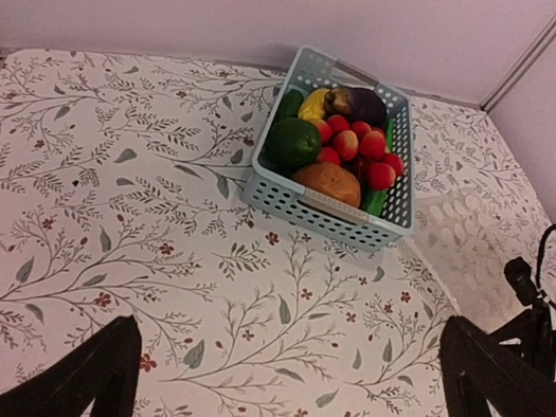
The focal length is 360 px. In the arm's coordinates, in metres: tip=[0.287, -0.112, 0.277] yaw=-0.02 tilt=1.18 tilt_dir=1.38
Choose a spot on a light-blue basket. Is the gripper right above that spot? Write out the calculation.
Light-blue basket: pixel (269, 192)
Where the gripper would land: (179, 385)
Error right in the image ≈ 0.068 m
Error up in the image ≈ 0.217 m
Image right, in the arm's axes = (cos(yaw), sin(yaw)) = (cos(-0.02), sin(-0.02)) = (1.000, -0.020)
Image up, in the arm's axes = (-sin(yaw), cos(yaw)) = (0.020, 1.000)
Move = error right × image right + error up × image up = 0.068 × (1.000, -0.020) + 0.217 × (0.020, 1.000) = (0.072, 0.216) m
Goal = tip + move = (0.287, -0.112) + (0.072, 0.216) = (0.359, 0.104) m
Length of the move = √(0.072² + 0.216²) = 0.228 m
Lined up (within 0.02 m)? 0.228 ≥ 0.02, so no
